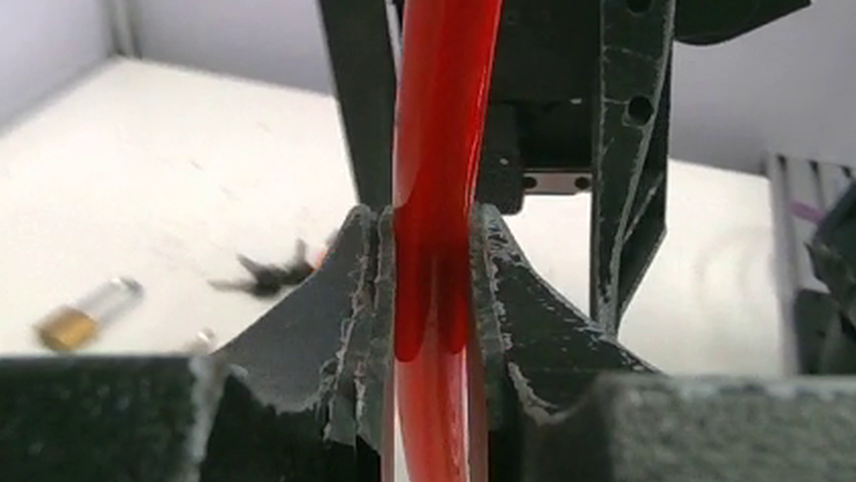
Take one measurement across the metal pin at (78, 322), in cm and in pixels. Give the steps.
Actual size ≈ 7.4 cm
Opposite edges: (43, 343), (142, 286)
Size in pixels = √((142 - 43)² + (343 - 286)²) = 114 px
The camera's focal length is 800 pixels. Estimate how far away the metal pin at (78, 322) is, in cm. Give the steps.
Depth = focal length · actual size / size in pixels = 800 · 7.4 / 114 = 51.9 cm
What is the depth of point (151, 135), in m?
0.759
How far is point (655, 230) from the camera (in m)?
0.281
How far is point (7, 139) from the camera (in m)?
0.743
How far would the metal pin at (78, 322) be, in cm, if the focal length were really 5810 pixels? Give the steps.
Depth = focal length · actual size / size in pixels = 5810 · 7.4 / 114 = 377.1 cm
